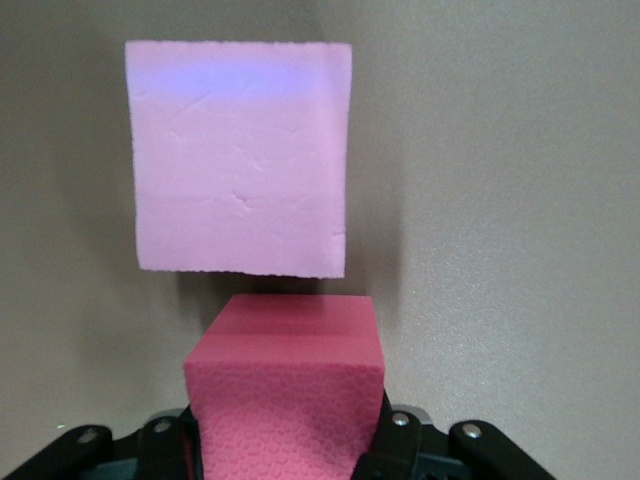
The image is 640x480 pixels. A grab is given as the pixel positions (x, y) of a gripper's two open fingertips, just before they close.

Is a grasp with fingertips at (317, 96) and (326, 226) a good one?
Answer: No

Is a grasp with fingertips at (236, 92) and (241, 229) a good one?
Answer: No

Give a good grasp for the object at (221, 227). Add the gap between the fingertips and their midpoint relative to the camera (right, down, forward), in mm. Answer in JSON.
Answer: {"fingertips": [[266, 281], [283, 33]], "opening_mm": 85, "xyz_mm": [-17, -27, 135]}

